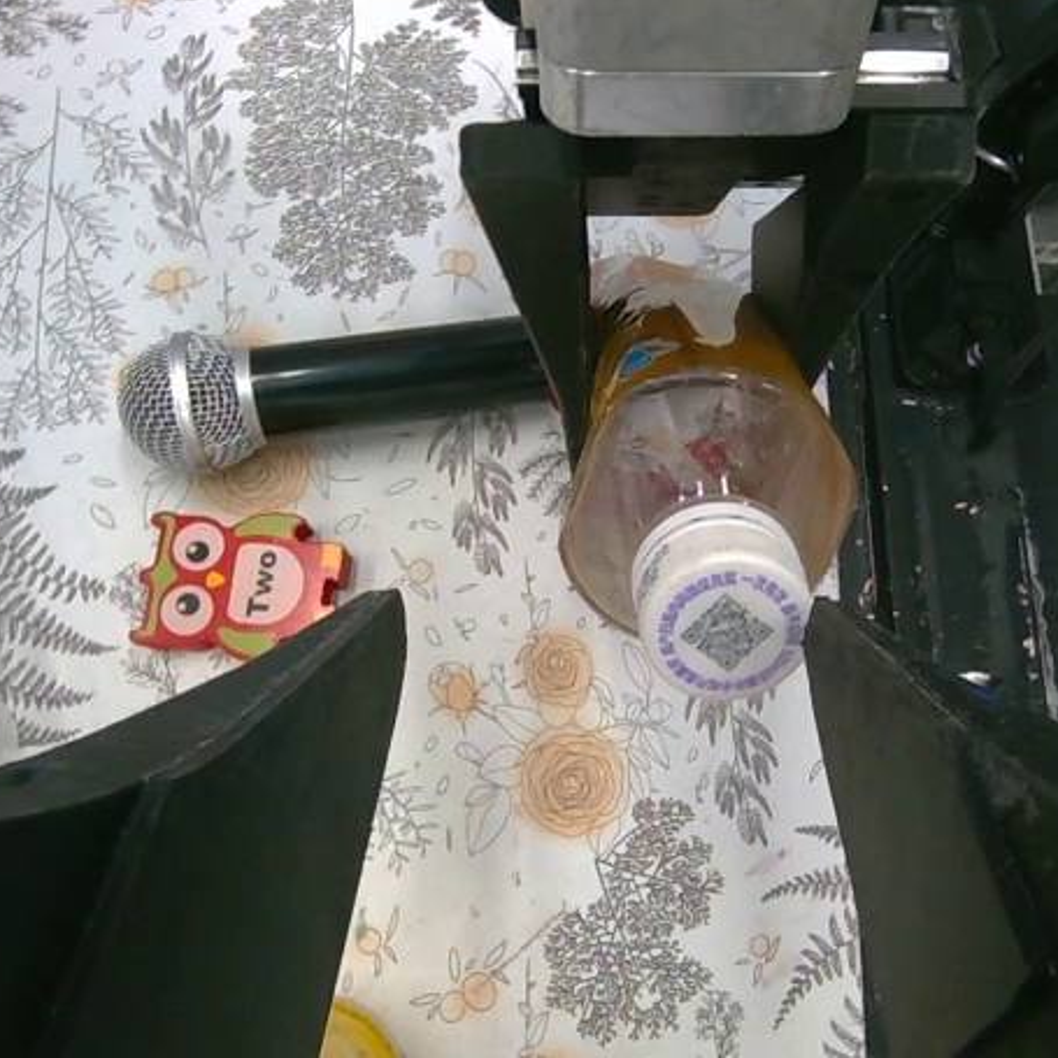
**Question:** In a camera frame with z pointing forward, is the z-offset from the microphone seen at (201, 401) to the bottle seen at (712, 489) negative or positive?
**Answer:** negative

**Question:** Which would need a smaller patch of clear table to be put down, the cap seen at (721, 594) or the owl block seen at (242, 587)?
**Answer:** the cap

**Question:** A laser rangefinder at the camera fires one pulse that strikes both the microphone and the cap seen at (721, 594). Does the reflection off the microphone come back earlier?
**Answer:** no

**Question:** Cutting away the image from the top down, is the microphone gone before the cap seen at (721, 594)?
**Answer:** yes

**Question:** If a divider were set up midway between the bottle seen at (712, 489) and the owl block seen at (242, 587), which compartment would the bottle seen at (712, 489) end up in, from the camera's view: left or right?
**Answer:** right

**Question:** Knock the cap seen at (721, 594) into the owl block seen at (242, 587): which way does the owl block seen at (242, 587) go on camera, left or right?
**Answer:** left

